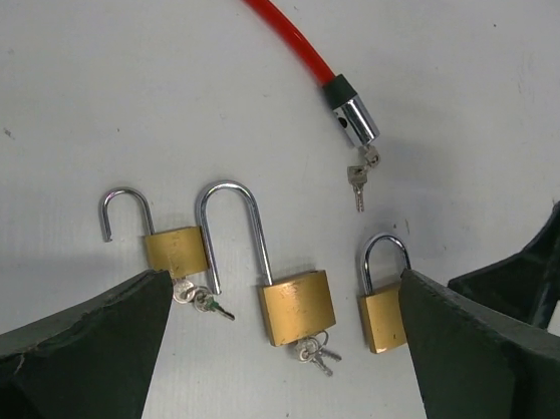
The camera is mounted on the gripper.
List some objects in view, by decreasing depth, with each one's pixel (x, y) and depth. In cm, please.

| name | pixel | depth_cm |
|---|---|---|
| small silver key | [371, 156] | 34.9 |
| small silver key | [357, 174] | 34.4 |
| brass padlock | [379, 310] | 33.5 |
| brass padlock | [296, 308] | 29.4 |
| small silver key | [203, 300] | 27.5 |
| small silver key | [184, 290] | 26.8 |
| brass padlock | [180, 252] | 25.8 |

